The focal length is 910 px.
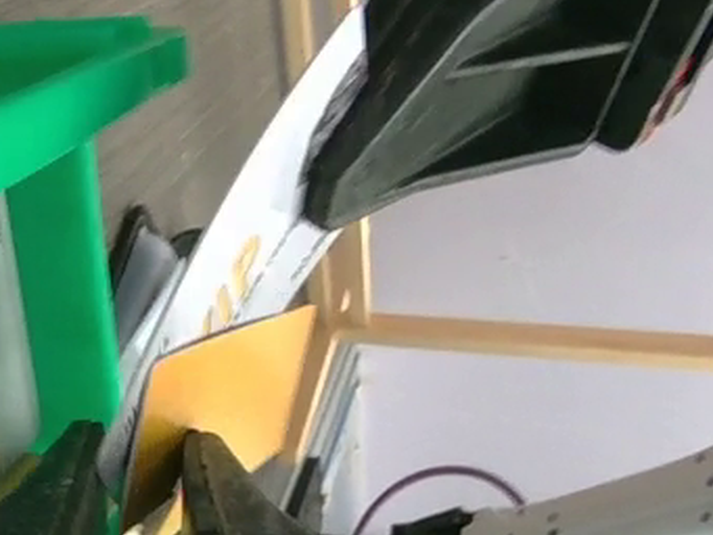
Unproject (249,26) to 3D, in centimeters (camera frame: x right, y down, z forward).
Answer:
(-5.8, -12.8, 48.8)

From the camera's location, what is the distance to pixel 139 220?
1.115 ft

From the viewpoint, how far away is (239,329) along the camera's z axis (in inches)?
6.10

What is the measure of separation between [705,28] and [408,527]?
0.465 metres

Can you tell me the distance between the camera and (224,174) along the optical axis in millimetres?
458

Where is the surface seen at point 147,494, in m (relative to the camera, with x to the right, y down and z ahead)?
(-0.031, 0.034, 0.132)

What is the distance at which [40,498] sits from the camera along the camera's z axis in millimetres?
99

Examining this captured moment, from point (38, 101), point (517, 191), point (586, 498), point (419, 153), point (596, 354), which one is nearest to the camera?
point (38, 101)

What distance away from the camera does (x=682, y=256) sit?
0.821m

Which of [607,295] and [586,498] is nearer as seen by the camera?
[586,498]

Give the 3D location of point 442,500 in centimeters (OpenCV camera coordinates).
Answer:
(8.6, 24.6, 97.9)

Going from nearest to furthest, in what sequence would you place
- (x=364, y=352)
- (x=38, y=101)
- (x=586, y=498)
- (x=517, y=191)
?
(x=38, y=101)
(x=586, y=498)
(x=517, y=191)
(x=364, y=352)

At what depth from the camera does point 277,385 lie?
6.90 inches

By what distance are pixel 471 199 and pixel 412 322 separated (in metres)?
0.207

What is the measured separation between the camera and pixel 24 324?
8.64 inches

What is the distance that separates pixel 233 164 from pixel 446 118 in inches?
11.78

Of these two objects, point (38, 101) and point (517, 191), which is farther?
point (517, 191)

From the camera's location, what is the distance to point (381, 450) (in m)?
0.966

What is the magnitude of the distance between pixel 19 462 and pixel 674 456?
793 mm

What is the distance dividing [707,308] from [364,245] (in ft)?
1.177

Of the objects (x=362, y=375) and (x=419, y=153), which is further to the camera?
(x=362, y=375)

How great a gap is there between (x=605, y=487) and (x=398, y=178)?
408mm

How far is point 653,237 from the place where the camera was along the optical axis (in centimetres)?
81.9
